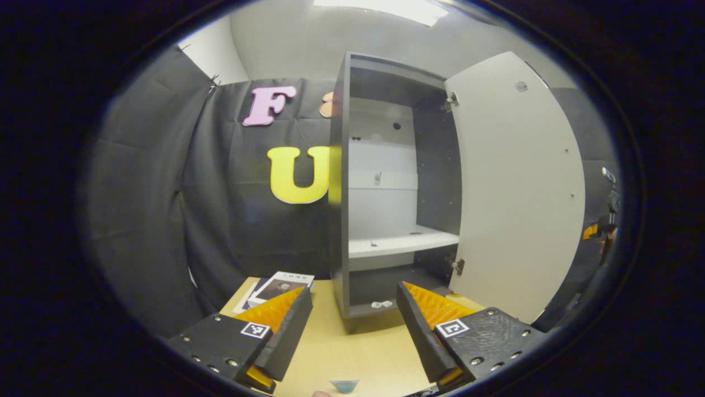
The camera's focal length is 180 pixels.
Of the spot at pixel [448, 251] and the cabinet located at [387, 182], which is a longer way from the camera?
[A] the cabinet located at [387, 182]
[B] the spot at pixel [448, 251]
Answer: A
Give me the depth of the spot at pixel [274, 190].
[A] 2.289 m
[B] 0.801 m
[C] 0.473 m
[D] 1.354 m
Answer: B
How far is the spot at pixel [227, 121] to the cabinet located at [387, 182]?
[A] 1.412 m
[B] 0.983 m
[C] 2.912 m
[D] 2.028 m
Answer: B
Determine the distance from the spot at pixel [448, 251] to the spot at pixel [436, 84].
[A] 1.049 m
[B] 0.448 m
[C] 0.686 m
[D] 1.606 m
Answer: C
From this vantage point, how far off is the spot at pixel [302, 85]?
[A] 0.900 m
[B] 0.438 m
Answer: A
